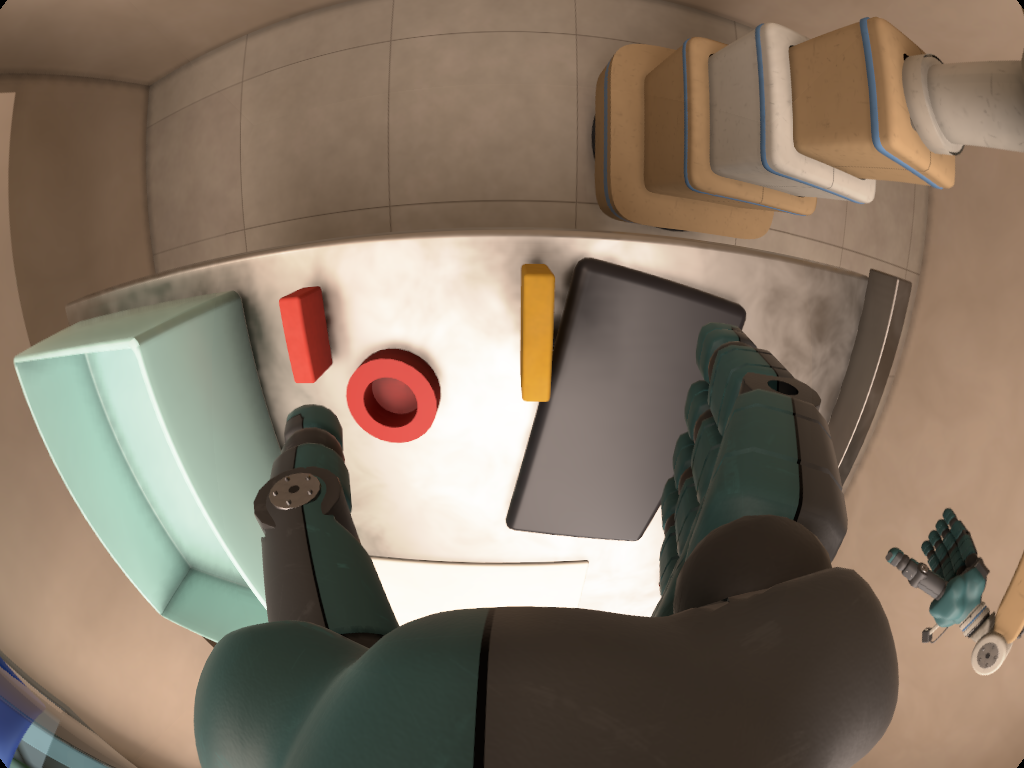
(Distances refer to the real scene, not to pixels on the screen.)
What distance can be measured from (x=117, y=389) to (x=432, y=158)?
0.965 metres

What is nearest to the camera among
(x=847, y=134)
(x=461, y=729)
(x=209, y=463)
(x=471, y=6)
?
(x=461, y=729)

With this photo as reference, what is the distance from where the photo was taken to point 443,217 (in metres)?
1.034

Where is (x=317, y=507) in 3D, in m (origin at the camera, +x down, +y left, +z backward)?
(0.037, 0.059, -0.101)

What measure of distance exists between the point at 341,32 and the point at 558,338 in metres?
1.276

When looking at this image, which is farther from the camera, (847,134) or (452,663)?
(847,134)

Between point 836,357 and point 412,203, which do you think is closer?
point 836,357

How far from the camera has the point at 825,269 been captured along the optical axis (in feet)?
0.909

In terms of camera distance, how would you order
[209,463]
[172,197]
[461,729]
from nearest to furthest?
[461,729]
[209,463]
[172,197]

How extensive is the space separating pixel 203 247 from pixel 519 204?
1152 millimetres

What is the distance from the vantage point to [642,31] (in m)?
0.761

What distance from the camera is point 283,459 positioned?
0.408 feet

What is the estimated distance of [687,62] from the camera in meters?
0.480

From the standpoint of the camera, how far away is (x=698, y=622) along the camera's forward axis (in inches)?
1.32

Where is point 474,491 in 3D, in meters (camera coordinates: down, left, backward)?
(0.110, 0.038, -0.380)

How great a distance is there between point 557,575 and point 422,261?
391 mm

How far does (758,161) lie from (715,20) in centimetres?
94.7

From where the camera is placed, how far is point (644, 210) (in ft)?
2.781

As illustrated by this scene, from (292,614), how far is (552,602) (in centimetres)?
48.2

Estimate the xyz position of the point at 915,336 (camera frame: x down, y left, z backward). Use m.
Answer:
(-0.234, -1.988, -1.115)

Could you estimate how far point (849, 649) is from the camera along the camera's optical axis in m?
0.021

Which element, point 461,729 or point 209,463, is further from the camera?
point 209,463

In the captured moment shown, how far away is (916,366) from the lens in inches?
44.04
